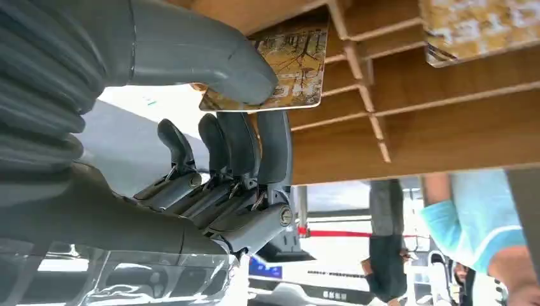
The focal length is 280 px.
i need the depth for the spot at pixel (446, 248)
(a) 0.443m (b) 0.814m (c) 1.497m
(b)
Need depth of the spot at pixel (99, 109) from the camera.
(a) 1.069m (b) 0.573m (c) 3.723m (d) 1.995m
(d)
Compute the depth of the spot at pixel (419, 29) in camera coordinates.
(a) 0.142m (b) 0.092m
(a)
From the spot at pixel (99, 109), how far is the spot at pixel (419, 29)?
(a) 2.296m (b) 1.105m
(a)
